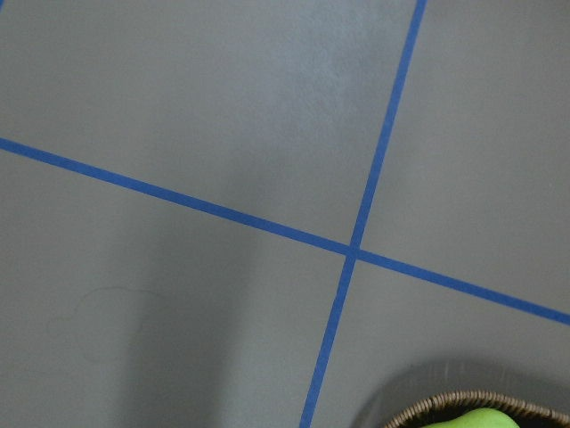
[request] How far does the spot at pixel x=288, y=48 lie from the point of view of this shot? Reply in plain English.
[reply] 41.0 cm, roughly.
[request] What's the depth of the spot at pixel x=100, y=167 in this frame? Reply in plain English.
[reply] 38.7 cm or so.
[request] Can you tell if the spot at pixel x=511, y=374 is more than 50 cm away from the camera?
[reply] No.
